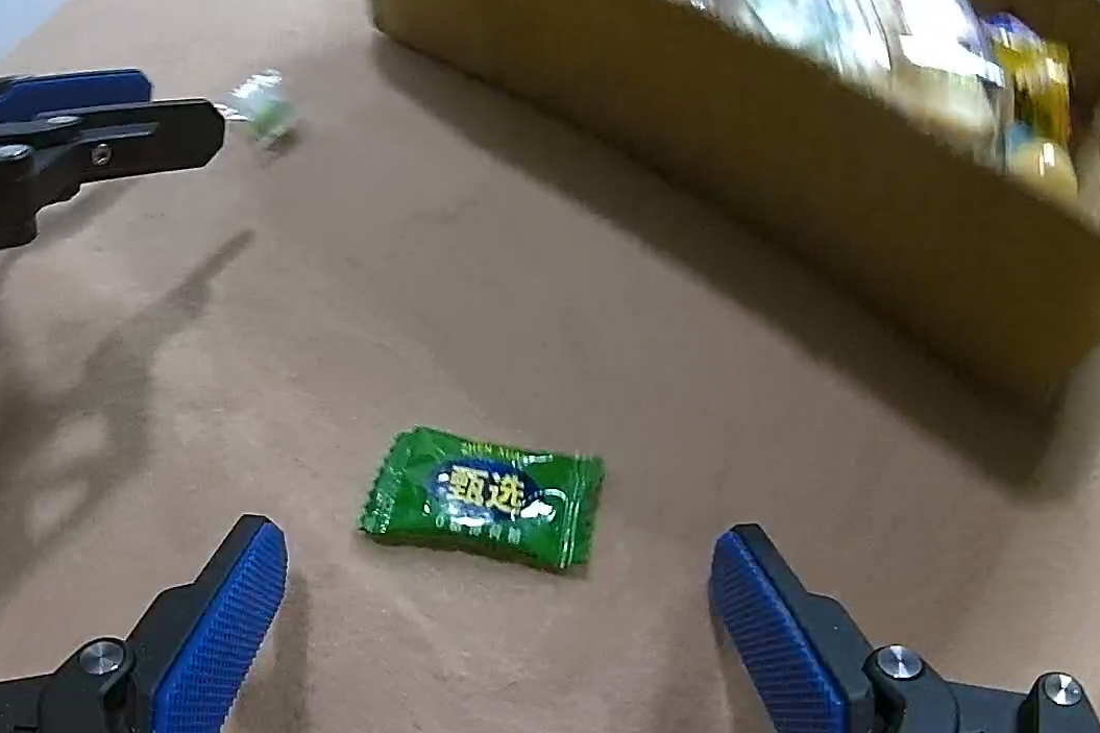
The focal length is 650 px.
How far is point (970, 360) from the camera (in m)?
0.128
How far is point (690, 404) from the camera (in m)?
0.141
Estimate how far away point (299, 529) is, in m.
0.134
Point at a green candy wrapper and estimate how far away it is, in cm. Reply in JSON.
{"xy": [483, 499], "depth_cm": 12.7}
